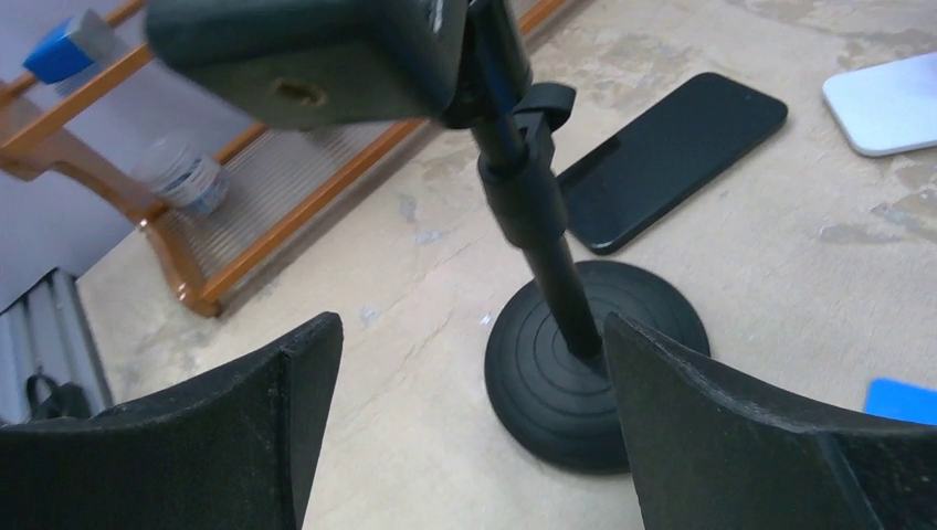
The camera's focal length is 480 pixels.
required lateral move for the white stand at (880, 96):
right
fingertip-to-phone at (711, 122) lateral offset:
right by 14.8 cm
